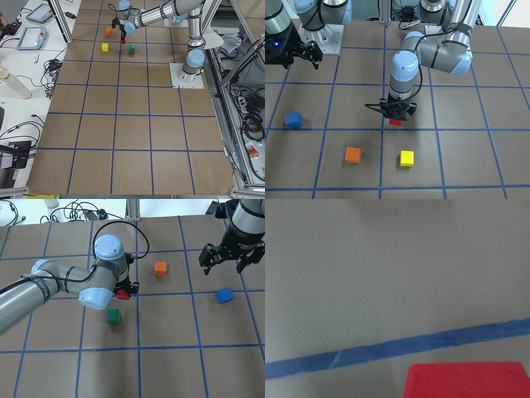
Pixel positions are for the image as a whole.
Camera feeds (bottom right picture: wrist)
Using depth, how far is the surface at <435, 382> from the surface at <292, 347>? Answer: Approx. 12.2 centimetres
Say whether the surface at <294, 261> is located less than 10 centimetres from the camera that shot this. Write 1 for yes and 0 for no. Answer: 0
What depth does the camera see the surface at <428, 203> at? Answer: Approx. 22.1 centimetres
